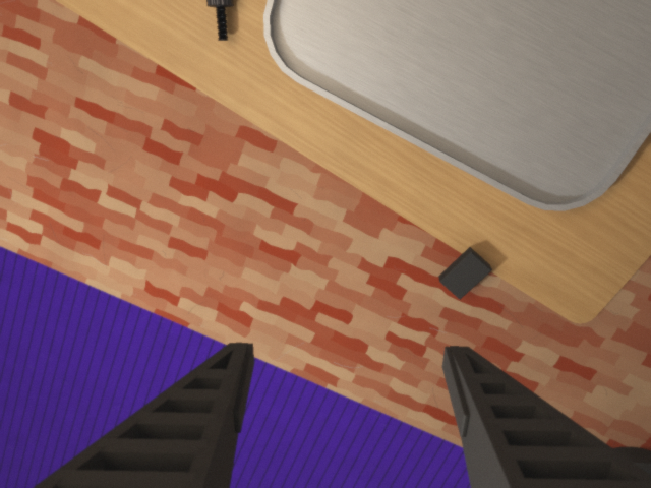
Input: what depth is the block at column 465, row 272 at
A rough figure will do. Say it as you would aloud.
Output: forty-two centimetres
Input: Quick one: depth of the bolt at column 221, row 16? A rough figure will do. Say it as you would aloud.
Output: thirty-nine centimetres
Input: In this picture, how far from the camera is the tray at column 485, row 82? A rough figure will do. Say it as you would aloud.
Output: thirty-nine centimetres
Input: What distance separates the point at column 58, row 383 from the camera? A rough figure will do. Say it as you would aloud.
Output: one hundred forty-six centimetres
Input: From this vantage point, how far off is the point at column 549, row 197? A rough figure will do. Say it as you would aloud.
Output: forty-one centimetres
